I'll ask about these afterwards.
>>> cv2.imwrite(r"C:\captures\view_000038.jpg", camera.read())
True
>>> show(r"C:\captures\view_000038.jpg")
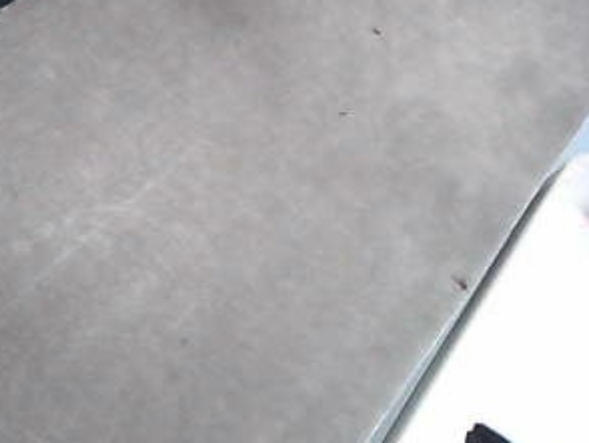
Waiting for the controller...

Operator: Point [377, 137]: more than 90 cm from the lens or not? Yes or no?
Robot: no
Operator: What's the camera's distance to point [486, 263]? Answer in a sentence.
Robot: The picture puts point [486, 263] at a depth of 47.4 cm.
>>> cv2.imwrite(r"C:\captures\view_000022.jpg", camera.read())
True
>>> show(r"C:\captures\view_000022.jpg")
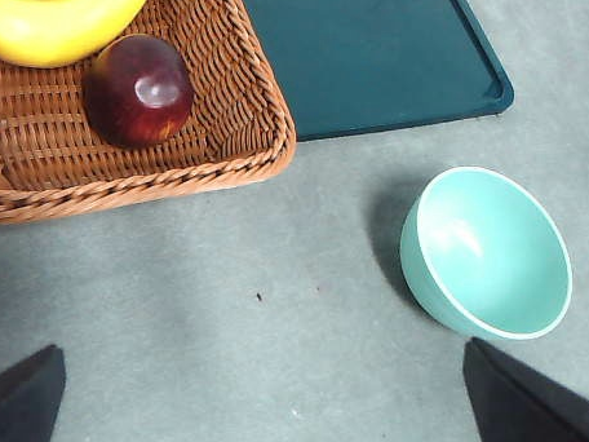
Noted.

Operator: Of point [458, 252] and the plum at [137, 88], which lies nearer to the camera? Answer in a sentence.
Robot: Of the plum at [137, 88] and point [458, 252], the one nearer the lens is the plum at [137, 88].
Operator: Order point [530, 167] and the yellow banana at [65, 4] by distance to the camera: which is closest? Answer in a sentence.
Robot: Checking point [530, 167] against the yellow banana at [65, 4], the one with less depth is the yellow banana at [65, 4].
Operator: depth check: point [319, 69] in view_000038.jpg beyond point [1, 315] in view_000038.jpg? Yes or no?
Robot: yes
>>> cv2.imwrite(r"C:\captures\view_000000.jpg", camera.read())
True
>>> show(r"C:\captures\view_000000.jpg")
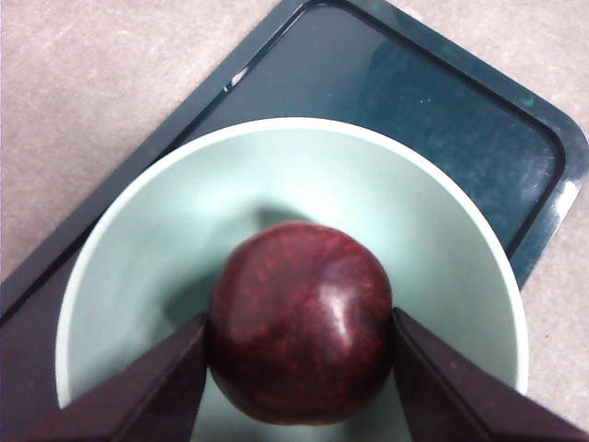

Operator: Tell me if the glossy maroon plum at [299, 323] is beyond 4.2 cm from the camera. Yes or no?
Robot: yes
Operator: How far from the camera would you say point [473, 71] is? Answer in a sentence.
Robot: The estimated depth of point [473, 71] from the camera is 19.9 cm.
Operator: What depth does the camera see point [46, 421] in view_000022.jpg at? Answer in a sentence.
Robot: The scene depth at point [46, 421] in view_000022.jpg is 11.2 cm.
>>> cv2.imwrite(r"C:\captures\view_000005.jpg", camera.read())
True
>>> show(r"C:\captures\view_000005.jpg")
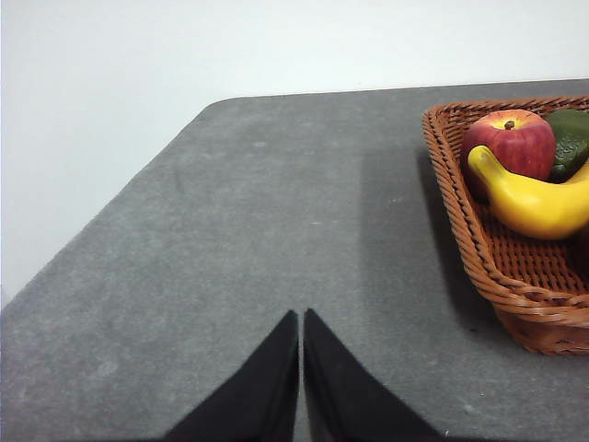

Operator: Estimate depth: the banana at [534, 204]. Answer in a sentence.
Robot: In camera coordinates, the banana at [534, 204] has a depth of 27.7 cm.
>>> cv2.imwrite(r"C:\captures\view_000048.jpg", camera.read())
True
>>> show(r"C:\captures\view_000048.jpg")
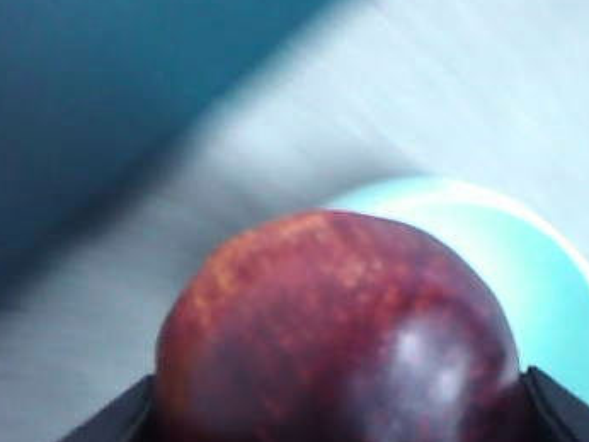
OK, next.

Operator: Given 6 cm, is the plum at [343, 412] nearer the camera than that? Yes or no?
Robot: no
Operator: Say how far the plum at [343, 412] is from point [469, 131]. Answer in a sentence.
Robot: The plum at [343, 412] and point [469, 131] sit about 24.1 cm from each other.
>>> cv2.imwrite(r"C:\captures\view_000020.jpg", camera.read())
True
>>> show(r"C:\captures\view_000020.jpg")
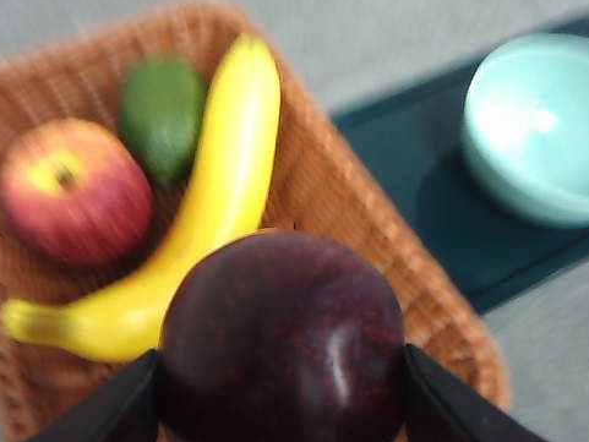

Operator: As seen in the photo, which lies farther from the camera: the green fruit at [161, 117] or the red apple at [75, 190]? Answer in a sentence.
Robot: When the green fruit at [161, 117] and the red apple at [75, 190] are compared by camera distance, the farther is the green fruit.
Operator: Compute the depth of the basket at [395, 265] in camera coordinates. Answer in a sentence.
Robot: The basket at [395, 265] lies at roughly 27.0 cm from the camera.
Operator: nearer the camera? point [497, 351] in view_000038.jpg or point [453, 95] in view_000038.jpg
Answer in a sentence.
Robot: Of point [453, 95] in view_000038.jpg and point [497, 351] in view_000038.jpg, the one nearer the lens is point [497, 351] in view_000038.jpg.
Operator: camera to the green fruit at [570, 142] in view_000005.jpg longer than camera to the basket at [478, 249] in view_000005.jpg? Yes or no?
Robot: yes
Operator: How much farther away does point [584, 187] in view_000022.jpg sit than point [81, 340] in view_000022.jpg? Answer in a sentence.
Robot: The front-to-back separation from point [81, 340] in view_000022.jpg back to point [584, 187] in view_000022.jpg is 23.0 cm.
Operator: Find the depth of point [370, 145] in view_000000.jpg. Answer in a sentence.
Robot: Along the camera's viewing axis, point [370, 145] in view_000000.jpg is 13.0 cm out.
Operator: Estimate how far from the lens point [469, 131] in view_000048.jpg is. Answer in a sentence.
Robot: Point [469, 131] in view_000048.jpg sits 31.8 cm from the camera.
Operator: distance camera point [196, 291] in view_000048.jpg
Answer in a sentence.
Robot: The distance between the lens and point [196, 291] in view_000048.jpg is 11.2 cm.
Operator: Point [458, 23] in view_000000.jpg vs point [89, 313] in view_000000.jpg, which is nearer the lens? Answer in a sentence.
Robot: Looking at point [458, 23] in view_000000.jpg and point [89, 313] in view_000000.jpg, the camera sits closer to point [89, 313] in view_000000.jpg.
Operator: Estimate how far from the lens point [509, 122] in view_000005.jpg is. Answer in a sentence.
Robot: The depth of point [509, 122] in view_000005.jpg is 33.4 cm.
